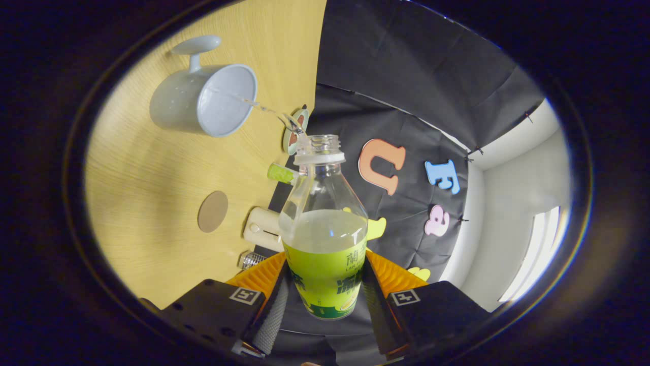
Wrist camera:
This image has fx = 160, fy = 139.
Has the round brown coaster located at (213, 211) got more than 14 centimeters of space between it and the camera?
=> yep
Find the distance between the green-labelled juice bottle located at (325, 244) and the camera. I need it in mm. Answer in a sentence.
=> The camera is separated from the green-labelled juice bottle located at (325, 244) by 96 millimeters.
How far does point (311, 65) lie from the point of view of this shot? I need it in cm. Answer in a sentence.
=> Seen from the camera, point (311, 65) lies at a depth of 51 centimeters.
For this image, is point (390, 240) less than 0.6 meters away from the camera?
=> nope
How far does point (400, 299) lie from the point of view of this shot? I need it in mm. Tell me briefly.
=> Measured from the camera, point (400, 299) is 61 millimeters away.
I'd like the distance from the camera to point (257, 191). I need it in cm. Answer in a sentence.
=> From the viewpoint of this photo, point (257, 191) is 57 centimeters away.
